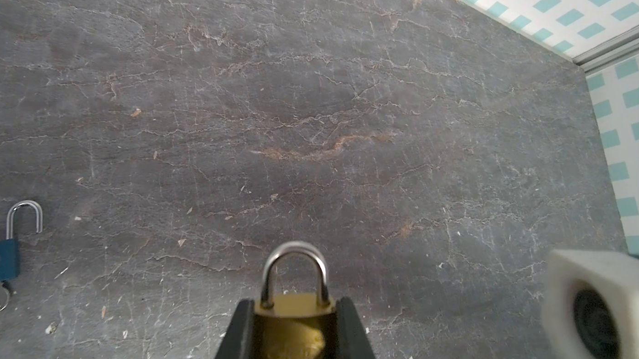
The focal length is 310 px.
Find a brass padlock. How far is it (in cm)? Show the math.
Location: (295, 320)
Opposite edges: (254, 320), (334, 320)
Size in pixels = 334 − 254 = 80 px
Real size ≈ 2.2 cm
Depth = focal length × real size / size in pixels = 310 × 2.2 / 80 = 8.5 cm
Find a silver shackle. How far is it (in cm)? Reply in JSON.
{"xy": [26, 202], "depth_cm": 21.7}
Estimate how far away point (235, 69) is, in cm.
31.7
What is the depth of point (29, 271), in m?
0.212
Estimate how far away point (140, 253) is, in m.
0.239
